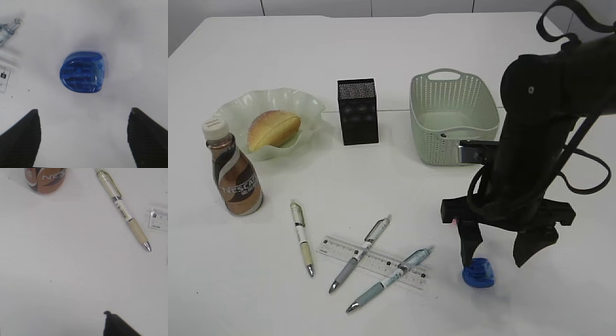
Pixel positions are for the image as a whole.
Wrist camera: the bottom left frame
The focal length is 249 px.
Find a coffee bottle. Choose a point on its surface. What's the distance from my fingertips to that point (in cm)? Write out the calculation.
Where the fingertips would meet: at (52, 332), depth ≈ 12.0 cm
Coffee bottle: at (46, 171), depth ≈ 29.3 cm
Ahead = object depth - fingertip depth = 29.3 - 12.0 = 17.3 cm
Right of the fingertips ≈ -0.4 cm
Down from the fingertips ≈ -14.3 cm
Total distance = √(ahead² + right² + down²) = √(17.3² + (-0.4)² + (-14.3)²) = 22.4 cm
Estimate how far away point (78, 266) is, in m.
0.36
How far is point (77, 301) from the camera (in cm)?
36.1
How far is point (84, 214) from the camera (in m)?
0.37
